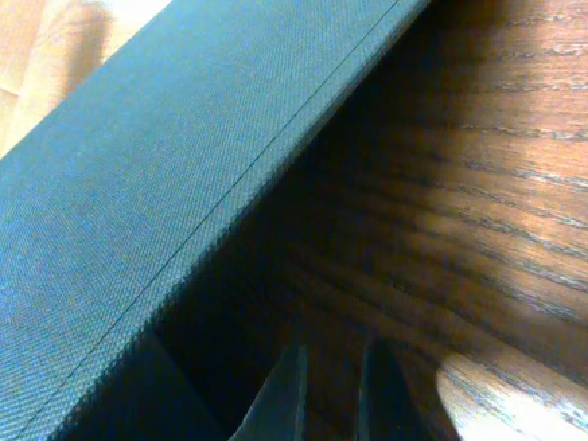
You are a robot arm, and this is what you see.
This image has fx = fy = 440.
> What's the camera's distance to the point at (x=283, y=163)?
About 7.6 cm
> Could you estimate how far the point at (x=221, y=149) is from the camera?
About 8.9 cm
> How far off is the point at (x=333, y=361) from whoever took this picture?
About 11.3 cm
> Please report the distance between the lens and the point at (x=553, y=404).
About 7.4 cm
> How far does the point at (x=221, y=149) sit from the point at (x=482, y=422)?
About 7.4 cm
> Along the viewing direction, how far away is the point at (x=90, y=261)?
About 8.9 cm
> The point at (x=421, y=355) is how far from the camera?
About 9.4 cm
